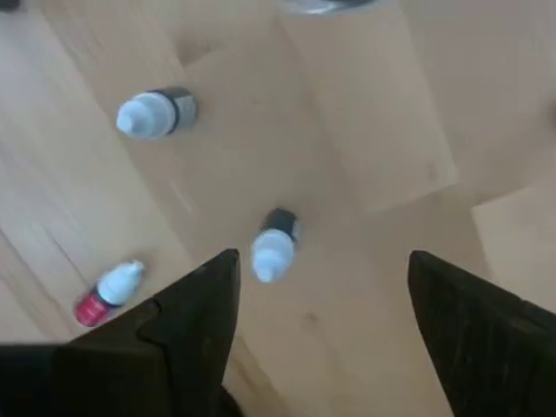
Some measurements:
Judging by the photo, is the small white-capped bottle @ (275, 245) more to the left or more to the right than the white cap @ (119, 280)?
Right.
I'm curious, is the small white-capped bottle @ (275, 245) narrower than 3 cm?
Yes.
